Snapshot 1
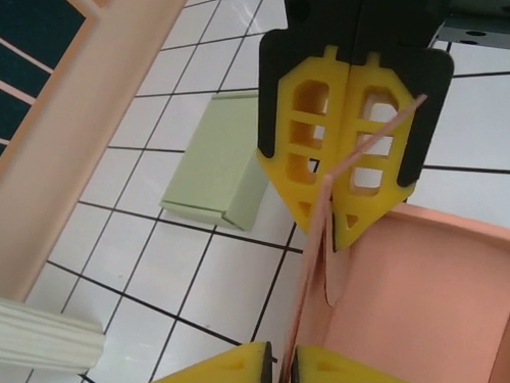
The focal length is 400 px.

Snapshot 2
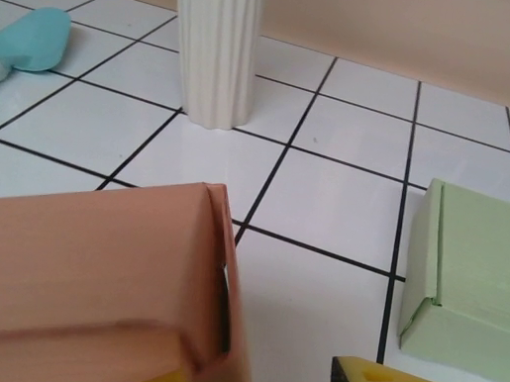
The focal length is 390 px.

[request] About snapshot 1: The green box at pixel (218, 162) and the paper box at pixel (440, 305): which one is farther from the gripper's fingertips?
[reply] green box
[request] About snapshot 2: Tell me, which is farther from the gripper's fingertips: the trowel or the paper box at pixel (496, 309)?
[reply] trowel
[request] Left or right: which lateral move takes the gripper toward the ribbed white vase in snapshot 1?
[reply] left
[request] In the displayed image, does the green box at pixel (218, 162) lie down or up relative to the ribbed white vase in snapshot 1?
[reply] up
